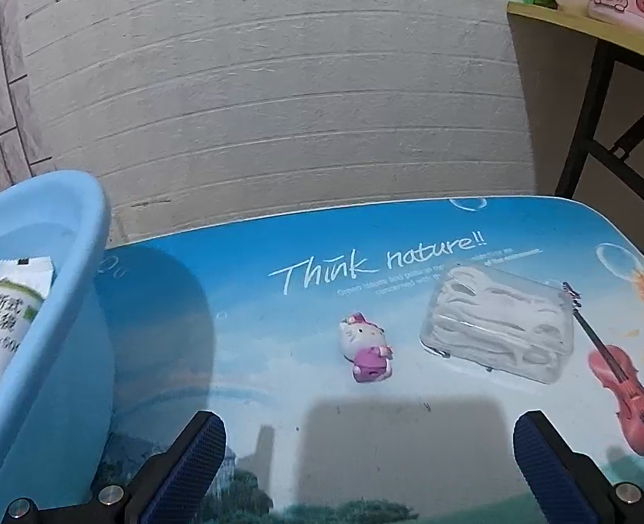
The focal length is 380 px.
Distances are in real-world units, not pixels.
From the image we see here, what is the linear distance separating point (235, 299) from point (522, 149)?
750 mm

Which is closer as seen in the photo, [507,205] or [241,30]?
[507,205]

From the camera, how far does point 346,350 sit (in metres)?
0.175

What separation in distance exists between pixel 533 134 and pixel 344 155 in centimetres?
41.9

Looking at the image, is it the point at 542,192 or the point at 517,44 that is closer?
the point at 517,44

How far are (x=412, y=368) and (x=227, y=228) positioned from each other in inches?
7.25

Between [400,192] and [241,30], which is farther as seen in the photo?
[400,192]

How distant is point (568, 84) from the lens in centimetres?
61.3

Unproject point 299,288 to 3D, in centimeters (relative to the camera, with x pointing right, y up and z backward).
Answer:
(-1.4, -1.6, -23.1)

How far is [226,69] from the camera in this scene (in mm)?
580

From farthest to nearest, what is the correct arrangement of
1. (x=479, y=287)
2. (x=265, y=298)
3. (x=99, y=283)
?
1. (x=99, y=283)
2. (x=265, y=298)
3. (x=479, y=287)

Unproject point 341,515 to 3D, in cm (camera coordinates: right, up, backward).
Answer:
(0.5, -10.0, -12.4)

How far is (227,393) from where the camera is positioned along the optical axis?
0.573 ft

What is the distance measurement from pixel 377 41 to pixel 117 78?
463 mm

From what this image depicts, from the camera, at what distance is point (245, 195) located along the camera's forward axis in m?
0.749

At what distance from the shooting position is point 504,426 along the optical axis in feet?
0.483

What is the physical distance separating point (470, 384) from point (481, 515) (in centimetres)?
6.8

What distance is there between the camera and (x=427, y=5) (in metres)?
0.526

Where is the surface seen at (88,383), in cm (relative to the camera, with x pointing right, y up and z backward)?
(-10.0, -4.6, -12.9)

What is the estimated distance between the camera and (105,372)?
15.5 centimetres

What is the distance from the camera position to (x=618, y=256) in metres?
0.244

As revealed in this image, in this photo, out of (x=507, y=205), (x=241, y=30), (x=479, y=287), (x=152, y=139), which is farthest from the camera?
(x=152, y=139)

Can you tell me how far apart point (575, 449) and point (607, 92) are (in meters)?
0.755
